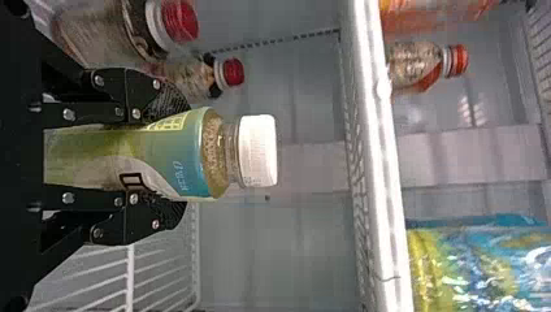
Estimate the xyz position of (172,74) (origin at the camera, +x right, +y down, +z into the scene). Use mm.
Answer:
(-146, -108, 381)

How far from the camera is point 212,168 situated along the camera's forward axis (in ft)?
0.481

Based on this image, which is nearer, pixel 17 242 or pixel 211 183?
pixel 17 242

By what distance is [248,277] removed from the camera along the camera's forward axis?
0.487 meters

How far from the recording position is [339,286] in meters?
0.451

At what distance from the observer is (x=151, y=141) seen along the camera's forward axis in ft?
0.465

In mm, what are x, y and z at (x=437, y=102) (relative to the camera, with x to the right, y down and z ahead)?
(263, -88, 470)

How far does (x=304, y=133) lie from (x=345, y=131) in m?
0.071

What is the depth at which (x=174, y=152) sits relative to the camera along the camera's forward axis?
140 mm

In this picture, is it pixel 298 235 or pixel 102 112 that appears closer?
pixel 102 112

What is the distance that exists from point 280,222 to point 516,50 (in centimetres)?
47.5

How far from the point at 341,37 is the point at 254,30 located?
146 millimetres

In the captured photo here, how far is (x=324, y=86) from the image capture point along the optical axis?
508 millimetres

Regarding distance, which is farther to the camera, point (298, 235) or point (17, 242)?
point (298, 235)

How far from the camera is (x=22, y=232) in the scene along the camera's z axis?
0.274ft

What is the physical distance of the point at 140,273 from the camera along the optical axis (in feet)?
1.344

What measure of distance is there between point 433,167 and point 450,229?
27.8cm

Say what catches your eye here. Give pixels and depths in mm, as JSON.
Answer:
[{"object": "bottle", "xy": [186, 154], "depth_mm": 140}]
